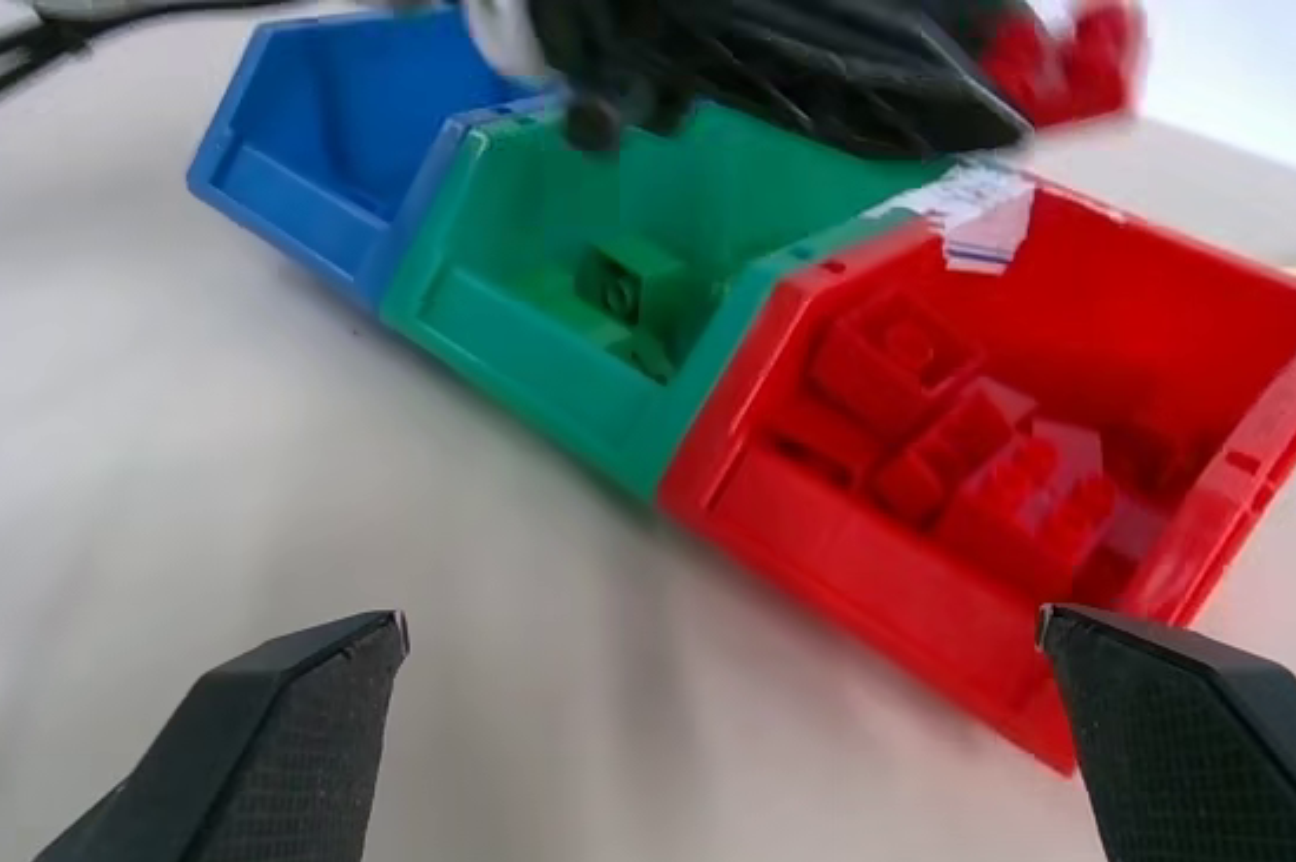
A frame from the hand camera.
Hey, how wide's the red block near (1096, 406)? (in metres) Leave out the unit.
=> 0.120
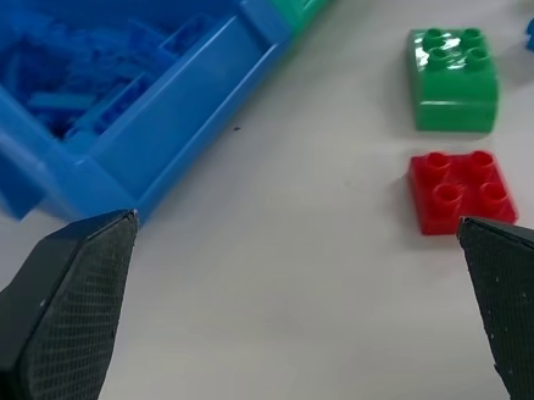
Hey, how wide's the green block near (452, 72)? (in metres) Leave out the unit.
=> 0.037
